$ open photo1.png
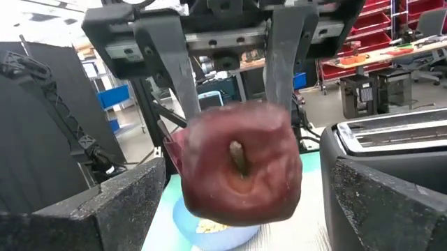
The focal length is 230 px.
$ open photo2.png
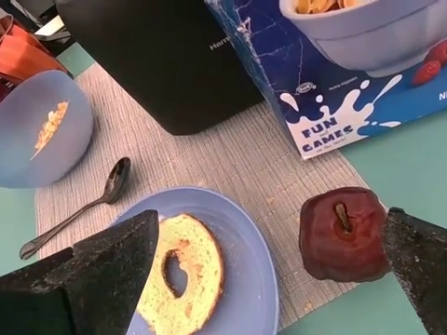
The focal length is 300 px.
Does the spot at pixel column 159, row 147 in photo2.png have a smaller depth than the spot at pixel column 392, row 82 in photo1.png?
yes
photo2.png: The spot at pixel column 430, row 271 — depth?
approximately 0.078 meters
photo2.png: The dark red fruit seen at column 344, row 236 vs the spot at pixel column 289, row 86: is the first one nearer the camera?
yes
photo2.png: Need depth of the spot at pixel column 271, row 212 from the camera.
approximately 0.267 meters
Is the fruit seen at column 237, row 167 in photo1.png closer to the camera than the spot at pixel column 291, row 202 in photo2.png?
yes
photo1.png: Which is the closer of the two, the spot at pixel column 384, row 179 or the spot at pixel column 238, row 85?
the spot at pixel column 384, row 179
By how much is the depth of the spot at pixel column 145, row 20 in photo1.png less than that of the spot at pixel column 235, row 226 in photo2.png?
0.130 meters
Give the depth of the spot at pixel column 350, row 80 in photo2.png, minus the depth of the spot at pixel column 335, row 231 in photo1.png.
-0.066 meters
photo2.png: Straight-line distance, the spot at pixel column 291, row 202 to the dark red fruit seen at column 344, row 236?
approximately 0.095 meters
